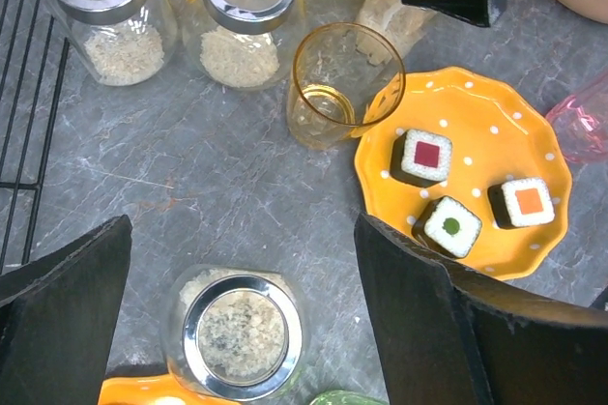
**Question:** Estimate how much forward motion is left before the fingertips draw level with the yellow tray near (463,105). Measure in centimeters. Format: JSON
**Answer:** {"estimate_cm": 21.9}

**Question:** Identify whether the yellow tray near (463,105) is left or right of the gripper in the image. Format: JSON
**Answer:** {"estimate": "right"}

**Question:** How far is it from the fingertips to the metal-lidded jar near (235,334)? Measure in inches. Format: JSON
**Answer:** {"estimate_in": 4.4}

